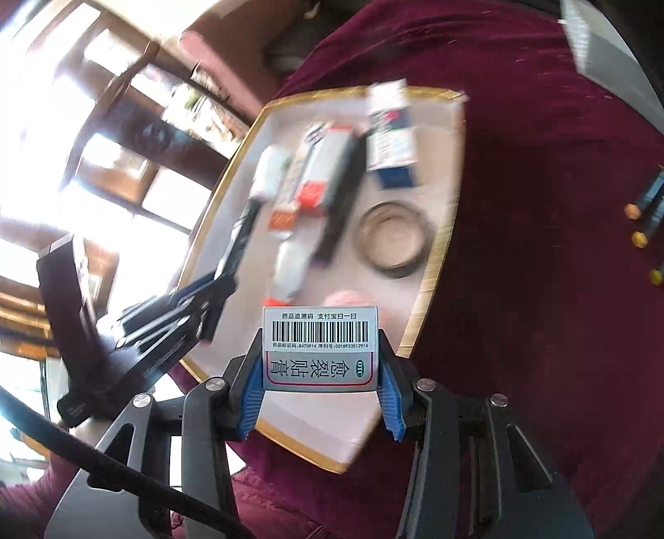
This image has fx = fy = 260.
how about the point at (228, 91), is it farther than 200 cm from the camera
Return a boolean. False
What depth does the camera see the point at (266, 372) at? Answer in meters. 0.097
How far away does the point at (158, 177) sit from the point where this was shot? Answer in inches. 73.5
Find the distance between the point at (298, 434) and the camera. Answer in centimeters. 18.8
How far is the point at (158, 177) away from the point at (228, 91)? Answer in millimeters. 1304
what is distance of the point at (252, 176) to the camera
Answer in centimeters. 27.6
